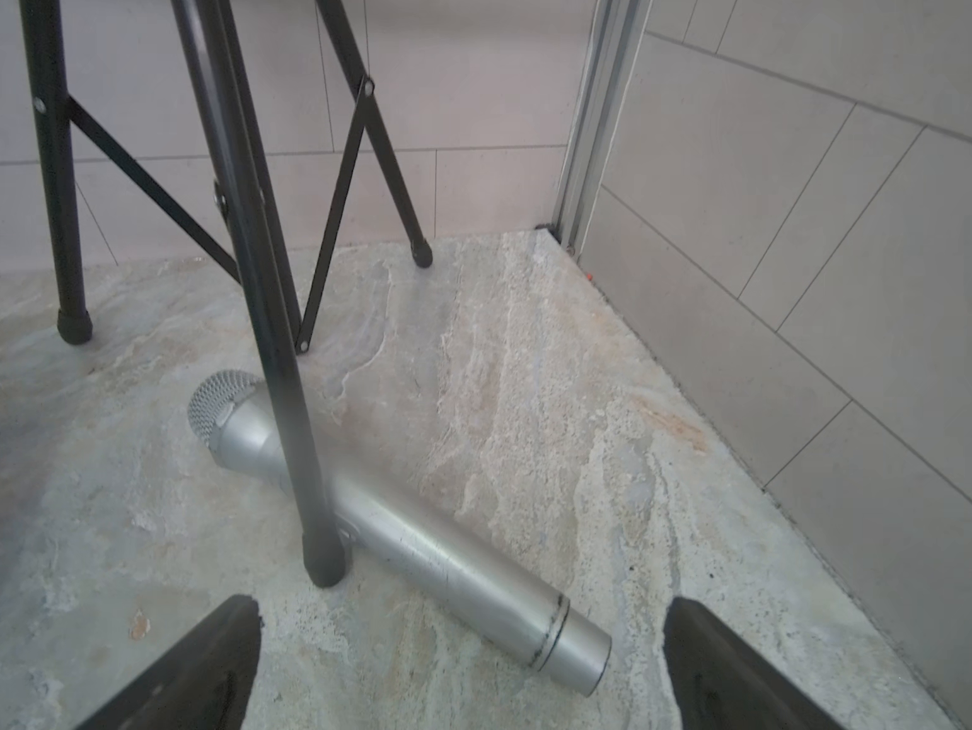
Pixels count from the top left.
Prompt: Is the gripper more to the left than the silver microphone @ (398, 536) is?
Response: no

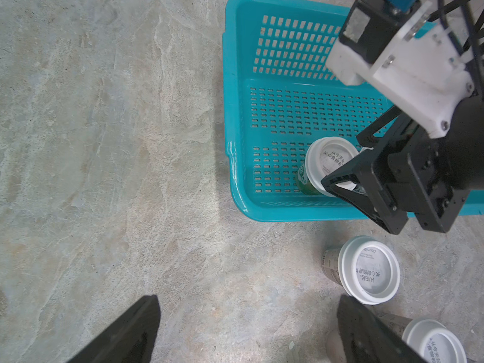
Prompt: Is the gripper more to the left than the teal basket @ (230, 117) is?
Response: no

